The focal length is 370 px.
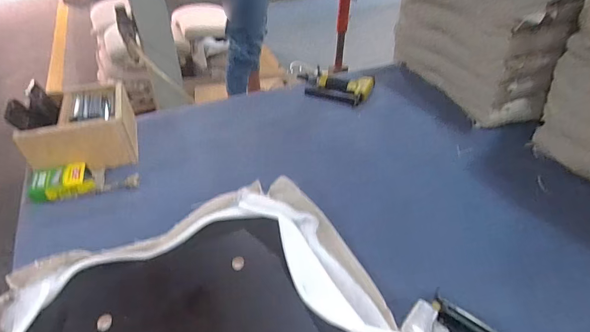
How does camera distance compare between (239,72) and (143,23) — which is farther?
(239,72)

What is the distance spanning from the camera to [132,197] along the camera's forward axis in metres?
0.838

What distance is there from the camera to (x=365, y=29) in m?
1.804

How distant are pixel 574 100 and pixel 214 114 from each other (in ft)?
3.038

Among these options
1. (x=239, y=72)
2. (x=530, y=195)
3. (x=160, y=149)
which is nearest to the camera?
(x=530, y=195)

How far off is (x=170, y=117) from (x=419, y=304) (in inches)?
31.73

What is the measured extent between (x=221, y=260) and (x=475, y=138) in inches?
29.60

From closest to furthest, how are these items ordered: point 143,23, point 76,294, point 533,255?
point 76,294
point 533,255
point 143,23

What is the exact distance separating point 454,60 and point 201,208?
2.835 feet

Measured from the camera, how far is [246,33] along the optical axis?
1.442 metres

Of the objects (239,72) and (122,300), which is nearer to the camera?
(122,300)

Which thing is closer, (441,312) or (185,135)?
(441,312)

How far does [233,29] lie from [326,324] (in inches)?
48.68

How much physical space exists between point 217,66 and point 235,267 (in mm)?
1926

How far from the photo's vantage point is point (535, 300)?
0.718m

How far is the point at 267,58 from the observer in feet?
8.650

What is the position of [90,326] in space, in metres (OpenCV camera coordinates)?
(-0.311, 0.244, 0.559)

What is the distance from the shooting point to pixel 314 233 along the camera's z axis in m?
0.694

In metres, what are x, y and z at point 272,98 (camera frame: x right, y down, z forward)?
(-0.071, -0.214, 1.164)

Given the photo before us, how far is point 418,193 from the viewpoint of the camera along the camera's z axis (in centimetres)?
89.2

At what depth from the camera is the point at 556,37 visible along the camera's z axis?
91.1cm

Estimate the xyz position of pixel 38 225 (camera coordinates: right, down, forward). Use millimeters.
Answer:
(-541, 125, 776)

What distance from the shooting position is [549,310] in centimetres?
70.0
